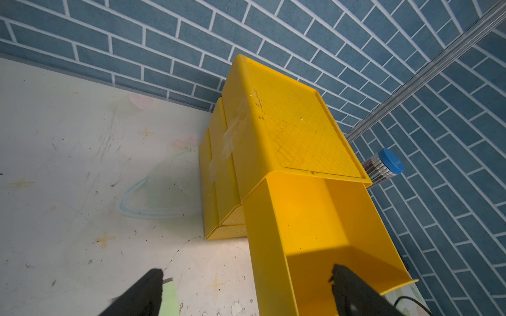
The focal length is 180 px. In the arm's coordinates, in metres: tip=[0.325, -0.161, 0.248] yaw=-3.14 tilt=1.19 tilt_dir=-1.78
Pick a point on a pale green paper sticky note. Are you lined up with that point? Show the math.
Pale green paper sticky note: at (169, 301)
Where the gripper would land if it went straight down: (169, 301)
Gap right in the picture ≈ -0.001 m
Gap up in the picture ≈ 0.001 m
Picture right, in the arm's axes = (cos(yaw), sin(yaw)) = (cos(-3.14), sin(-3.14)) = (-1.000, -0.002)
Picture up, in the arm's axes = (-sin(yaw), cos(yaw)) = (0.002, -1.000)
Move = gap right · picture right + gap up · picture up = -0.001 · (-1.000, -0.002) + 0.001 · (0.002, -1.000) = (0.001, -0.001) m
Goal = tip + move = (0.325, -0.161) + (0.001, -0.001) = (0.326, -0.162) m
Length of the move = √(0.001² + (-0.001)²) = 0.001 m
Lined up (within 0.02 m)? 0.001 < 0.02, so yes
